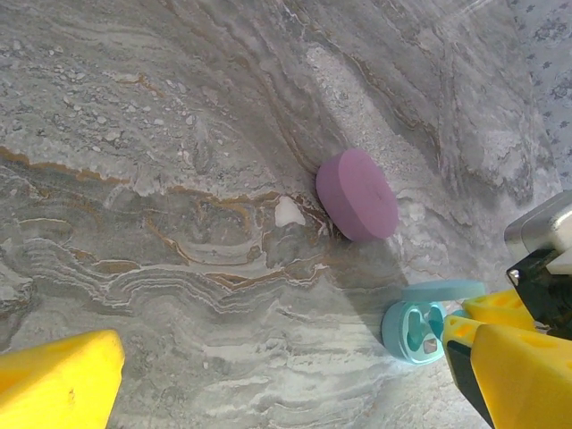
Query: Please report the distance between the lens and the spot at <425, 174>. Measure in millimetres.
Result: 305
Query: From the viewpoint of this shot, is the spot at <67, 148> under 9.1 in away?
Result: yep
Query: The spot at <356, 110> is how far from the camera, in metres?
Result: 0.261
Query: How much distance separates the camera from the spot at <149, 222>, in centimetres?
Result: 15.2
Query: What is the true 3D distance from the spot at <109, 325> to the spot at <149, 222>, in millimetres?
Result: 44
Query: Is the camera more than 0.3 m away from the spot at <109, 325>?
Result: nope
